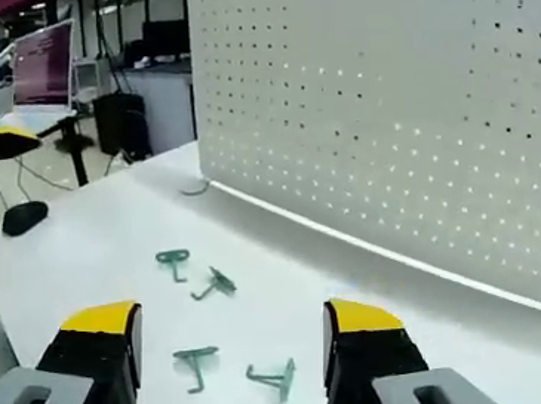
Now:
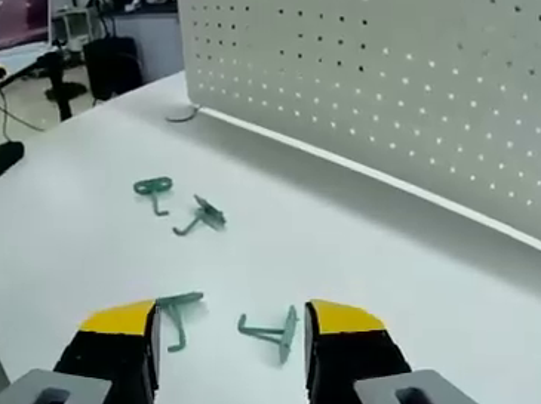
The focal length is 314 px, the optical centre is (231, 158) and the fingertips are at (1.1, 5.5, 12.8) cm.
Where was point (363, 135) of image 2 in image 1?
[356, 213]
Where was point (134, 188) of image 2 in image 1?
[156, 257]
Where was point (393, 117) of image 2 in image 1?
[383, 195]
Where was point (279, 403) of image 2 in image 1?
out of view
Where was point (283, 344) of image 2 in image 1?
[283, 387]
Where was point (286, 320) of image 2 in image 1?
[286, 368]
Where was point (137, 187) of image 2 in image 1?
[158, 256]
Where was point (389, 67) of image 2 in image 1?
[379, 152]
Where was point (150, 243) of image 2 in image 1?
[171, 306]
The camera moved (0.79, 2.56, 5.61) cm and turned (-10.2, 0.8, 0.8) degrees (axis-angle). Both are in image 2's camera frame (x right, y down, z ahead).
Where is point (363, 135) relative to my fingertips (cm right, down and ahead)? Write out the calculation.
Same point in image 1: (356, 213)
Lens distortion: too large to triangulate
Estimated depth ≈ 33.9 cm
Right of the camera ≈ 15.3 cm
Down from the camera ≈ -2.7 cm
From the fingertips = (right, down, depth) - fingertips = (15.3, -2.7, 33.9) - (1.1, 5.5, 12.8) = (14.2, -8.2, 21.1) cm
Would the fingertips close on that exact spot? no
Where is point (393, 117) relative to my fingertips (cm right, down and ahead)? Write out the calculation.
Same point in image 1: (383, 195)
Lens distortion: too large to triangulate
Estimated depth ≈ 30.2 cm
Right of the camera ≈ 17.3 cm
Down from the camera ≈ -4.4 cm
From the fingertips = (right, down, depth) - fingertips = (17.3, -4.4, 30.2) - (1.1, 5.5, 12.8) = (16.2, -9.9, 17.4) cm
Would the fingertips close on that exact spot? no
